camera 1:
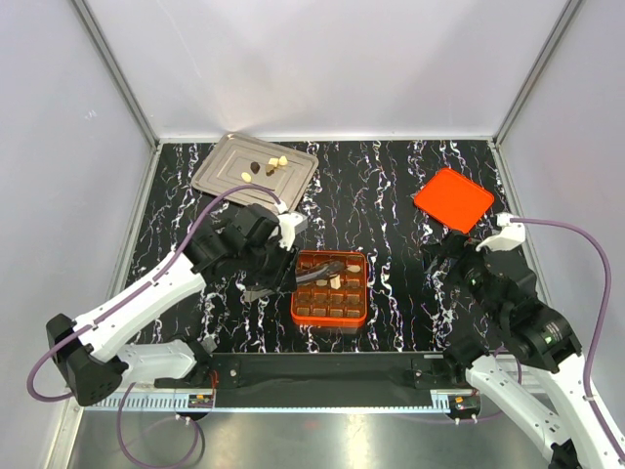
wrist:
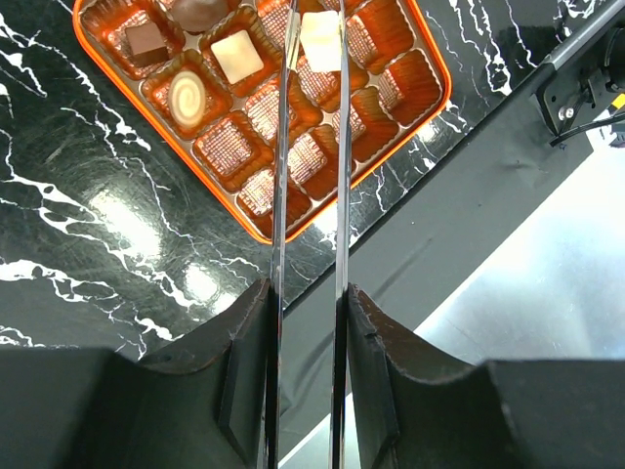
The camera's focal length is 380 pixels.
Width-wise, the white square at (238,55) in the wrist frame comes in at 0.026 metres.
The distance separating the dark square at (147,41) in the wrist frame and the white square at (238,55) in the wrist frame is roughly 0.058 metres.
